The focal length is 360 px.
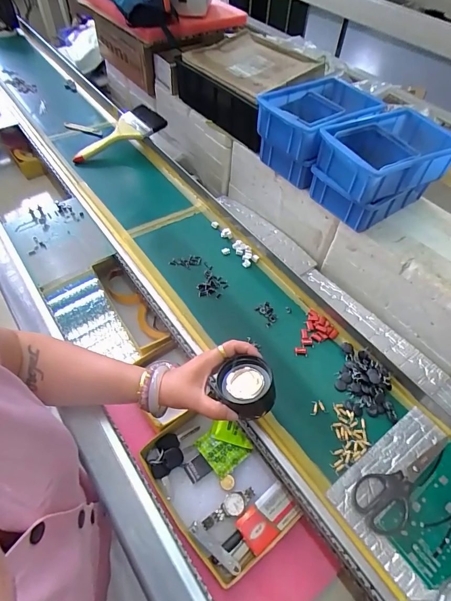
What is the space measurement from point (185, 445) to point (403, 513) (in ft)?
0.938

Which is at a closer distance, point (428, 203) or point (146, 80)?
point (428, 203)

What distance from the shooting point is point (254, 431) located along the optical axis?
18.55 inches

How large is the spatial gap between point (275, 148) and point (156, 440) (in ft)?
1.739

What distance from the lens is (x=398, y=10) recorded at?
0.404 m

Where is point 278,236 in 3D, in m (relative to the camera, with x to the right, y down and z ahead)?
(0.110, -0.134, 0.748)

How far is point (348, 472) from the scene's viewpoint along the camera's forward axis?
0.433 m

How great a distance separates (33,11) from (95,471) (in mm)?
1799

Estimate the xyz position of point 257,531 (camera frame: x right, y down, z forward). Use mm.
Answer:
(40, 291, 453)

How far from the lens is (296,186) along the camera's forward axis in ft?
2.193

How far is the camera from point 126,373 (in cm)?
44.9

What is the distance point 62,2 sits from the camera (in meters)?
1.444

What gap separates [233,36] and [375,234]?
61.6 centimetres

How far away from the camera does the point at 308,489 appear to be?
1.402 feet

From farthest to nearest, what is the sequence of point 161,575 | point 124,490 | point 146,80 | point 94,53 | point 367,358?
1. point 94,53
2. point 146,80
3. point 367,358
4. point 124,490
5. point 161,575

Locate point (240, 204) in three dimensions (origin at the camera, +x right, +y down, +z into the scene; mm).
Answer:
(35, -222, 832)

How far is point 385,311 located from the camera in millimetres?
627

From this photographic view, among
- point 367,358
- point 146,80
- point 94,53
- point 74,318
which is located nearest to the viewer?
point 367,358

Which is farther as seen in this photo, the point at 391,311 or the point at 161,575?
the point at 391,311

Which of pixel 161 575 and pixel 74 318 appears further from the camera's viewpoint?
pixel 74 318

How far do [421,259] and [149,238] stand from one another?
0.462 metres

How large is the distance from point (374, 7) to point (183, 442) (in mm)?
608

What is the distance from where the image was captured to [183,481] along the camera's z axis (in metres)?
0.503
